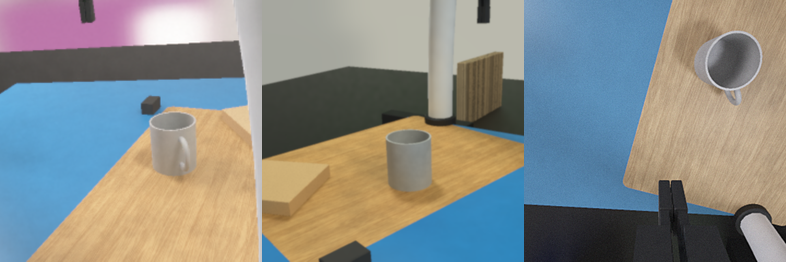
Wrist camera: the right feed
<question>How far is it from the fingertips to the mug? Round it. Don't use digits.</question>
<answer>Thirty-three centimetres.</answer>
